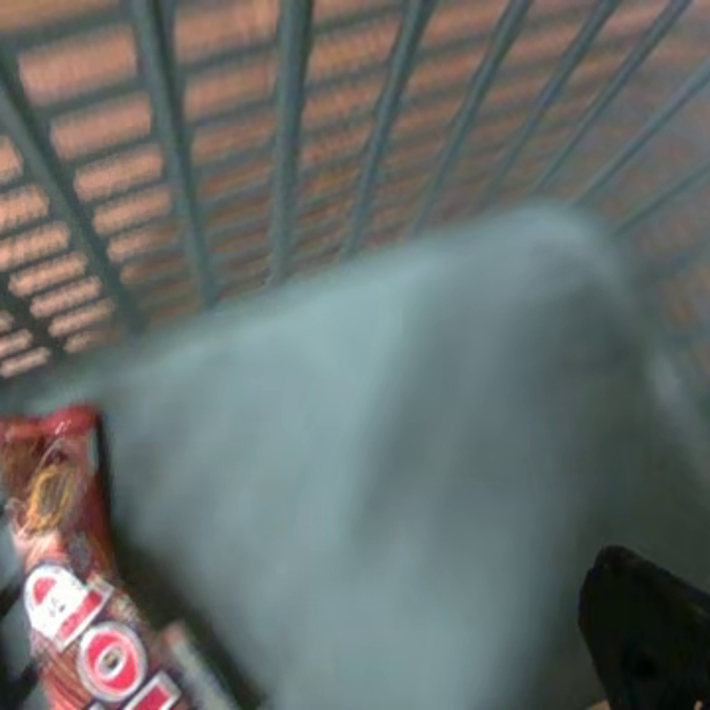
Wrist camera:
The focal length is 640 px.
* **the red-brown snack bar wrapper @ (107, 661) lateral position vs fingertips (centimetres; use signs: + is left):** +7.1
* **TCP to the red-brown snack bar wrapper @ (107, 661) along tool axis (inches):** 4.3
